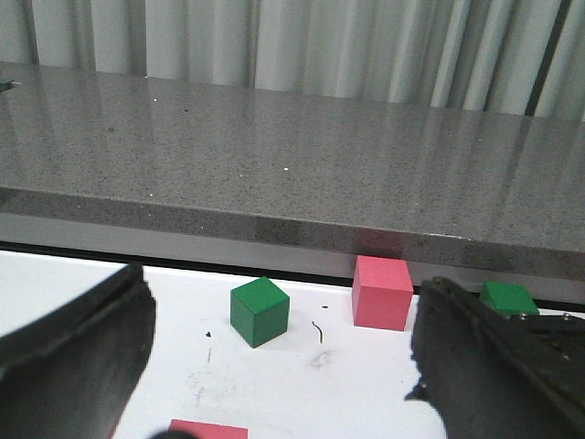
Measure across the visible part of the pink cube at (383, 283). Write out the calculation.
Actual size: about 8.4 cm
Opposite edges: (378, 328), (386, 257)
Apparent size = sqrt((386 - 378)^2 + (328 - 257)^2) = 71 px
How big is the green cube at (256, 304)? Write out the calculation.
Actual size: about 6.6 cm
Opposite edges: (246, 284), (273, 338)
Apparent size = sqrt((273 - 246)^2 + (338 - 284)^2) = 60 px
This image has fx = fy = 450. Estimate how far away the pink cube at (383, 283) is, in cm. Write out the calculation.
Depth = focal length * actual size / apparent size = 450 * 8.4 / 71 = 53.2 cm
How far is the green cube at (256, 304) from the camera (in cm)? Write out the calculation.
Depth = focal length * actual size / apparent size = 450 * 6.6 / 60 = 49.5 cm
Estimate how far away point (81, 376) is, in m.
0.076
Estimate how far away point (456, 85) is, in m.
1.112
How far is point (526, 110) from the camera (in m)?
1.109
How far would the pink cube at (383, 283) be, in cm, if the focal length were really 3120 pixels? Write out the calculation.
Depth = focal length * actual size / apparent size = 3120 * 8.4 / 71 = 369.1 cm
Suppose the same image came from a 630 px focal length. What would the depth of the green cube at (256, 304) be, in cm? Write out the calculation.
Depth = focal length * actual size / apparent size = 630 * 6.6 / 60 = 69.3 cm
